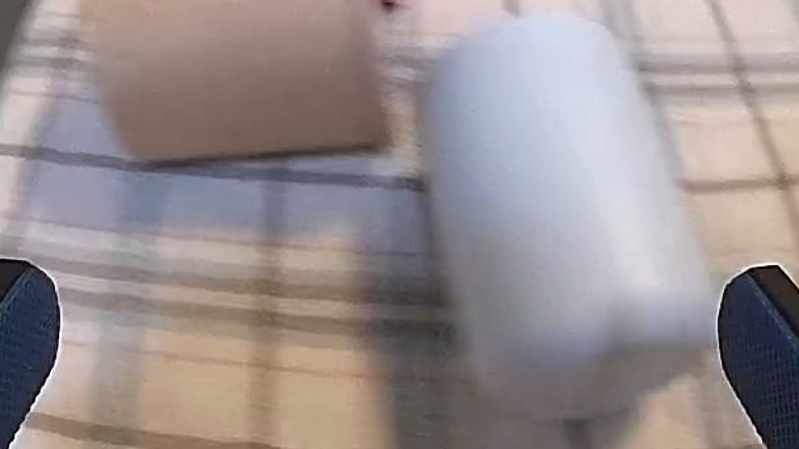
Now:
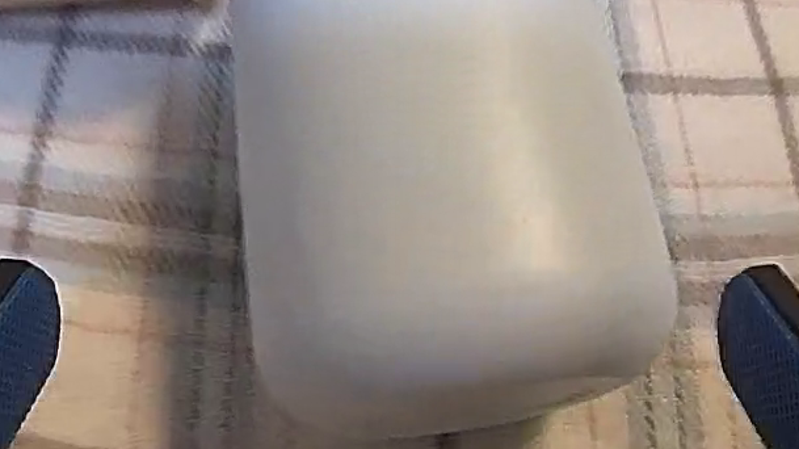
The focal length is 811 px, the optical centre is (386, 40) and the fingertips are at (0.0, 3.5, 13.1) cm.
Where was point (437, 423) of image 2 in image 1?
[586, 398]
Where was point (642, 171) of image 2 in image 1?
[696, 247]
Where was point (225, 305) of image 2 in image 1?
[427, 353]
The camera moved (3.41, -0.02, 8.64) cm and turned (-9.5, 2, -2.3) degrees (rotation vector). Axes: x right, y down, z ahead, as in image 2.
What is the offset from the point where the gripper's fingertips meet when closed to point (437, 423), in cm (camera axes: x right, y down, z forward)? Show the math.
Same point in image 1: (586, 398)
Lens distortion: too large to triangulate
Depth by eye: about 12.1 cm
Right of the camera: about 0.8 cm
Down from the camera: about 6.2 cm
From the fingertips = (right, down, depth) - fingertips = (0.8, 6.2, 12.1) - (0.0, 3.5, 13.1) = (0.8, 2.7, -1.0) cm
Between the fingers? no
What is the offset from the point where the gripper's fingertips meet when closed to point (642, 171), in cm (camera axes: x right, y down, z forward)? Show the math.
Same point in image 1: (696, 247)
Lens distortion: too large to triangulate
Depth by eye: about 12.3 cm
Right of the camera: about 4.1 cm
Down from the camera: about 2.1 cm
From the fingertips = (right, down, depth) - fingertips = (4.1, 2.1, 12.3) - (0.0, 3.5, 13.1) = (4.1, -1.4, -0.8) cm
Between the fingers? maybe
